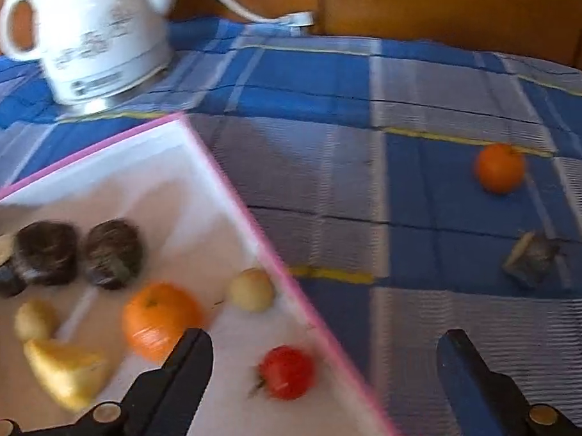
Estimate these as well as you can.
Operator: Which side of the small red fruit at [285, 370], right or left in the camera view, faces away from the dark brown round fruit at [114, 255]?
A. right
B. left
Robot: A
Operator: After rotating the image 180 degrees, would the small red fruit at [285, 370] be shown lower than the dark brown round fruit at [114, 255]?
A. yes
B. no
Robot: B
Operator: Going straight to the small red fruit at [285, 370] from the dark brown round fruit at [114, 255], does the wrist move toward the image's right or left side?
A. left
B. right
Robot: B
